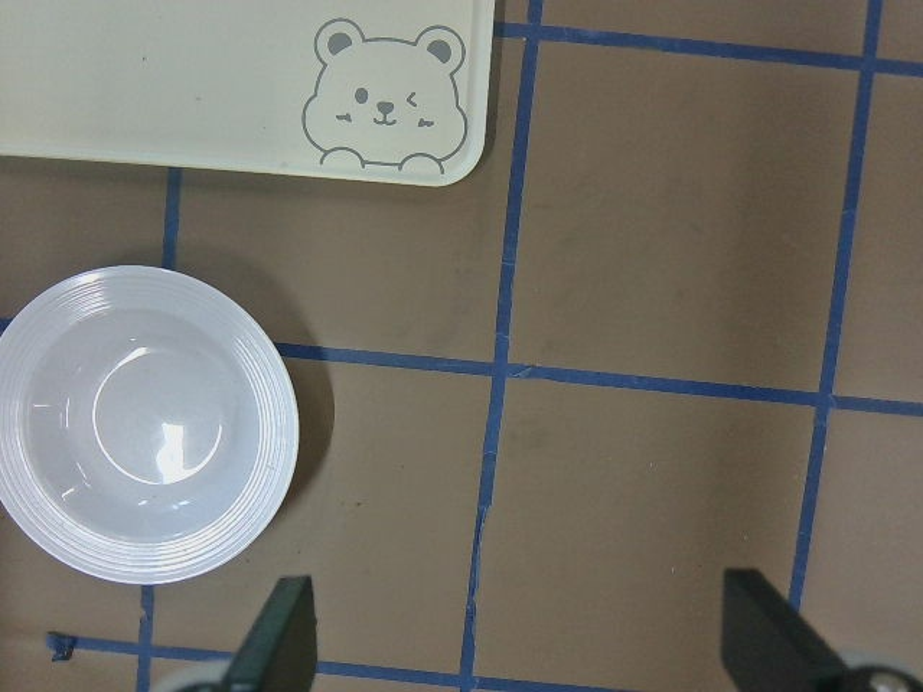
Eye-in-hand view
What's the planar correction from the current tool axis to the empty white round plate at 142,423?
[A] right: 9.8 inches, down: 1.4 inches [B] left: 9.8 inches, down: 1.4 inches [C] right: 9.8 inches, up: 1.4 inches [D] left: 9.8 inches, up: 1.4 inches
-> [B]
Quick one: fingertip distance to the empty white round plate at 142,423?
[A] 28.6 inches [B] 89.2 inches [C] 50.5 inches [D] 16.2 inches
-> [D]
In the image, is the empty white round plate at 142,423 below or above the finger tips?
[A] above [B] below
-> [A]
